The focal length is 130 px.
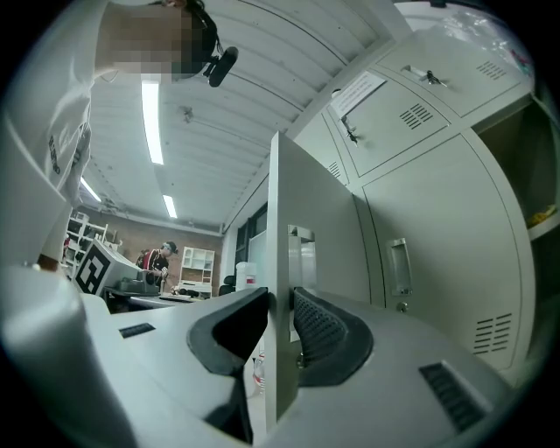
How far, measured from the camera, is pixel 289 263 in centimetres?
11.6

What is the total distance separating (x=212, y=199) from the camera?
2.967 meters

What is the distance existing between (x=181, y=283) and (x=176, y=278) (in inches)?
10.51

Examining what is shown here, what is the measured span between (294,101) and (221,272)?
4432 mm

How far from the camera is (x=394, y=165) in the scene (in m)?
0.226

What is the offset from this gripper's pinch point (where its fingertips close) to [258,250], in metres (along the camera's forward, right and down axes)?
(2.573, -0.450, 0.495)

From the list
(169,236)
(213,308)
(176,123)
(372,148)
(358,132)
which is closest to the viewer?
(213,308)

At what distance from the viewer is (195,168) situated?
2025 millimetres

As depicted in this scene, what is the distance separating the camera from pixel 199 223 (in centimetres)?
416.5

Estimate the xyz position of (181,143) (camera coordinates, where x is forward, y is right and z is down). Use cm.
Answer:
(151.5, -146.7, -118.7)

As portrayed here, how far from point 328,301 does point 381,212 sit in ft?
0.848

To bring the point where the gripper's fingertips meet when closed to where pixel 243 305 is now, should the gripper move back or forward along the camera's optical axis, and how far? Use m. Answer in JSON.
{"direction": "back", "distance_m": 0.031}

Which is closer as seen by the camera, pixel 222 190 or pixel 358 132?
pixel 358 132

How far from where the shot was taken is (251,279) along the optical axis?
1550 mm

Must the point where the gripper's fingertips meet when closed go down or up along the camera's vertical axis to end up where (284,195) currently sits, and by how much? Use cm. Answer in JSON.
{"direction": "up", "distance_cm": 8.2}

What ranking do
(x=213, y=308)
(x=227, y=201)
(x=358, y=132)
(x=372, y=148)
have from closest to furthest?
(x=213, y=308)
(x=372, y=148)
(x=358, y=132)
(x=227, y=201)

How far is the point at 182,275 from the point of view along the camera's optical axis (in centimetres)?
342.6

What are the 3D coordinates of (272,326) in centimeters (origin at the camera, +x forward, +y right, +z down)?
(9.8, -0.7, 8.9)

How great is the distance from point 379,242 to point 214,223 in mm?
4795

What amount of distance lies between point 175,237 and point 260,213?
3.107m

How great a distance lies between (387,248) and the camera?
0.723 ft

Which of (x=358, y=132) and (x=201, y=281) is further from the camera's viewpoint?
(x=201, y=281)

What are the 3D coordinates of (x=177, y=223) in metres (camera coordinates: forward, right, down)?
(3.665, -3.351, -0.017)

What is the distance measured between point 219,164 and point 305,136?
194.2cm

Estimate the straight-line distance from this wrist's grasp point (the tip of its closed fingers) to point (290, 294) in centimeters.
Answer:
1.9

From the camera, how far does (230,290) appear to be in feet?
6.668

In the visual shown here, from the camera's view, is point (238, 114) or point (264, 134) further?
point (264, 134)
